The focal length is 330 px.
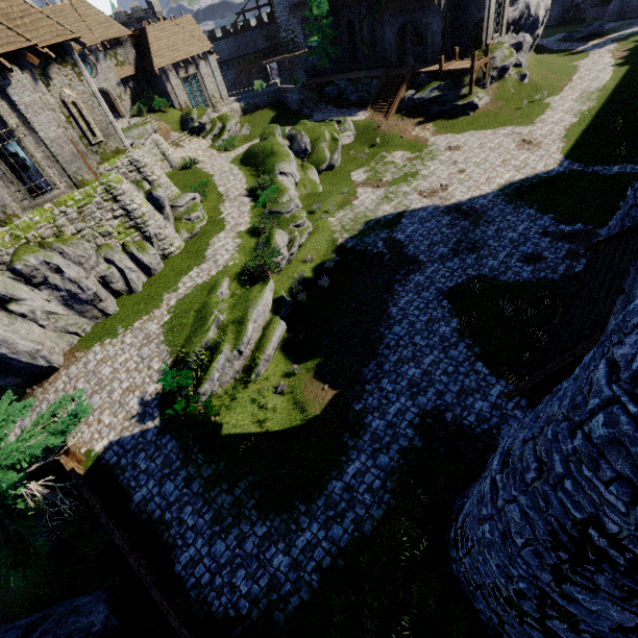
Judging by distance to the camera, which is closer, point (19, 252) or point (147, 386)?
point (147, 386)

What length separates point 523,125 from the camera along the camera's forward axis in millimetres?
28123

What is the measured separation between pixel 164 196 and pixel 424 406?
18576mm

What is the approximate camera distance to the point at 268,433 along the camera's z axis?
13.5 metres

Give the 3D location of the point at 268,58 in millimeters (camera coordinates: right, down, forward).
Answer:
(-8501, -43734, 55582)

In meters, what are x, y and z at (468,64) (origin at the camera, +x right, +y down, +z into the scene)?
(13.91, -23.71, 30.87)

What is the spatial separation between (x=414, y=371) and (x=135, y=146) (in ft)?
89.9

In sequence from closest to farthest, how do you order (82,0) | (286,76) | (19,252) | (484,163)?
1. (19,252)
2. (484,163)
3. (82,0)
4. (286,76)

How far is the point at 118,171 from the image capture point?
2081 centimetres

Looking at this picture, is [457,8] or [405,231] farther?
[457,8]

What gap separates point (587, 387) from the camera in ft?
12.8

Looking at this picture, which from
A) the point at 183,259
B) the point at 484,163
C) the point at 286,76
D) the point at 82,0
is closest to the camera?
the point at 183,259

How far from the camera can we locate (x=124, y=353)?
15841mm

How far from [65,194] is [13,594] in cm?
1738

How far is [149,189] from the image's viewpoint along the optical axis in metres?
20.0

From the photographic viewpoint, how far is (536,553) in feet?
17.1

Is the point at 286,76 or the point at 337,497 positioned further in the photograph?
the point at 286,76

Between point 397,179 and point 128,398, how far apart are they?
2357 centimetres

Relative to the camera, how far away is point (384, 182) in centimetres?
2616

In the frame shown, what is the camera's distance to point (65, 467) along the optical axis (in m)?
13.2

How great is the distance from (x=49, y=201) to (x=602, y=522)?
75.3 feet

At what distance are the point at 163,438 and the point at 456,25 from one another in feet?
144

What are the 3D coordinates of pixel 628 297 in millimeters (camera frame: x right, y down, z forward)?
(6720, -468, 7292)
